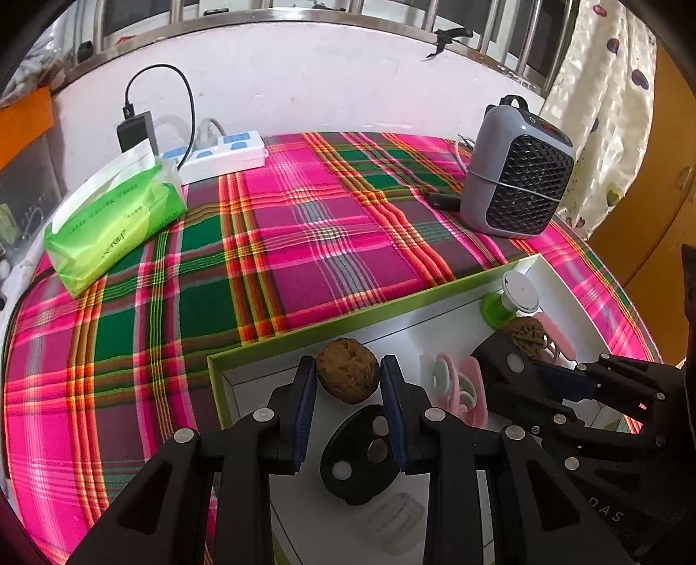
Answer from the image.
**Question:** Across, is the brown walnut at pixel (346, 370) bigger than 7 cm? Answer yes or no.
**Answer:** No.

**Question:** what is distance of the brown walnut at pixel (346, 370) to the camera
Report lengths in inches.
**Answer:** That's 4.3 in.

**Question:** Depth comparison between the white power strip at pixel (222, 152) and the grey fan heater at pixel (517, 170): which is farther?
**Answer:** The white power strip, it's more distant.

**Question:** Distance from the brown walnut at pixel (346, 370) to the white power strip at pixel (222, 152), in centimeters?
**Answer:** Straight line: 27.1 cm.

